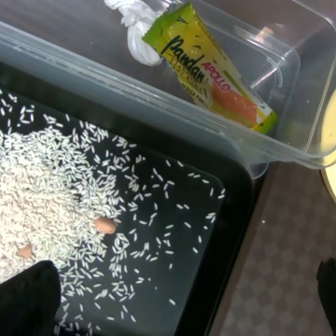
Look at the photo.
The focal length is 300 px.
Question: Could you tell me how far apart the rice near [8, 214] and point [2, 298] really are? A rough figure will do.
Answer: 0.20 meters

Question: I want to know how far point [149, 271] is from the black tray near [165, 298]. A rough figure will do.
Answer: 0.03 meters

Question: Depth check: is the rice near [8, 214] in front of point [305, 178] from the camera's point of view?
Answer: Yes

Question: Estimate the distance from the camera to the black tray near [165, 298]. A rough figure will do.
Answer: 0.26 meters

